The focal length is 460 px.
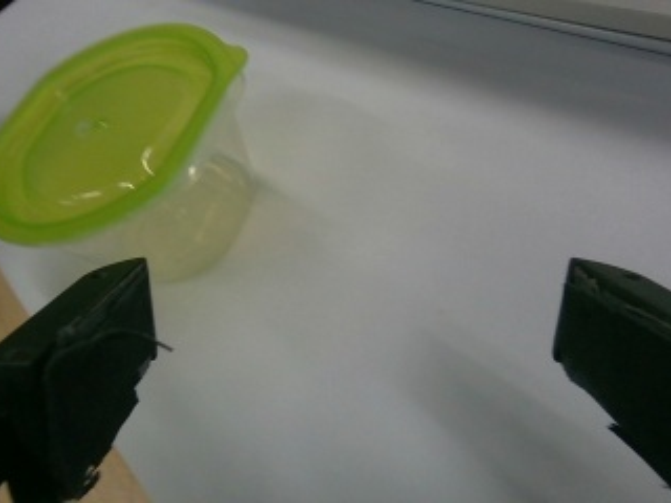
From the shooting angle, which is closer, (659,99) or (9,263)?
(659,99)

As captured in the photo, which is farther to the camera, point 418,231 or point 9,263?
point 9,263

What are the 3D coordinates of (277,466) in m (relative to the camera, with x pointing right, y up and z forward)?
(-0.019, -0.070, 0.147)

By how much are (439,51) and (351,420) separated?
17.3cm

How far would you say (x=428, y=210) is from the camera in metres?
0.18

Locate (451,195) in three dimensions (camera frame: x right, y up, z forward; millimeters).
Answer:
(45, 22, 179)

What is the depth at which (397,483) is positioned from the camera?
0.14 m

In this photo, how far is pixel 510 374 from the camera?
0.14 metres

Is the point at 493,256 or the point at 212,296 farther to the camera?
the point at 212,296

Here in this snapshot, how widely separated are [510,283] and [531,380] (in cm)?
3.2

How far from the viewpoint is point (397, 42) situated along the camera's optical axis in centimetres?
23.2

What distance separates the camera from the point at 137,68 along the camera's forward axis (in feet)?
0.59

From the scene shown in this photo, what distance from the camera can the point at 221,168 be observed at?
0.22 m

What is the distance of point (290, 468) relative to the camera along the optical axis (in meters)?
0.15

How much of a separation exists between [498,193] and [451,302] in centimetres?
4.7

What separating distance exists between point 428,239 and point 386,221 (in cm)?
1.9

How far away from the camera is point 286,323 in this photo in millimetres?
171

